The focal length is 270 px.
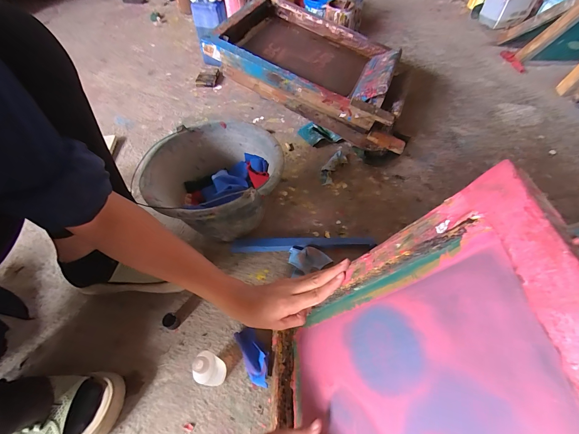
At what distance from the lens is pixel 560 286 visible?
14.9 cm

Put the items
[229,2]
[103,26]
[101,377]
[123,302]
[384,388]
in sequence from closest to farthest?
[384,388], [101,377], [123,302], [229,2], [103,26]

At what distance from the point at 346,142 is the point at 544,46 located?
2.653 feet

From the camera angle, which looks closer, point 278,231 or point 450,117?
point 278,231

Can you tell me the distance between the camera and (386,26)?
115.7 cm

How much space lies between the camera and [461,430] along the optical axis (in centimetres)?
20.0

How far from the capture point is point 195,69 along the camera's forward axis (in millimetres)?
997

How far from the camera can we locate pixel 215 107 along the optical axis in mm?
872

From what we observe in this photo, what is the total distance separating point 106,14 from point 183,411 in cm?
171.0

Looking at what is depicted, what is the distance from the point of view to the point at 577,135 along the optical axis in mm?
787

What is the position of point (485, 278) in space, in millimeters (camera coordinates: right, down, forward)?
(152, 48, 212)

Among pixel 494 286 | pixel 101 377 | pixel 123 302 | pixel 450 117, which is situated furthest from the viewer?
pixel 450 117

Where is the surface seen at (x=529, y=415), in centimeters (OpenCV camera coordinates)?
(14.8, 12.3, 16.9)

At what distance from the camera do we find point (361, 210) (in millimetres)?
622

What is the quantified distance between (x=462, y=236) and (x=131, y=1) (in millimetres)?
1854

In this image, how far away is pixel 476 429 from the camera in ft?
0.63

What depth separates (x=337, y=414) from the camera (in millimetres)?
316

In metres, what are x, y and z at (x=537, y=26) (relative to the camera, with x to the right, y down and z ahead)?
(0.868, -0.668, 0.960)

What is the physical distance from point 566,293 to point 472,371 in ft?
0.31

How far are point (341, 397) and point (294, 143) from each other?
1.987ft

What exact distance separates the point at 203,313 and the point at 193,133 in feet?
1.18

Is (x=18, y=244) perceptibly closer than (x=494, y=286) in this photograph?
No

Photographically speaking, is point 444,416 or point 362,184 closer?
point 444,416
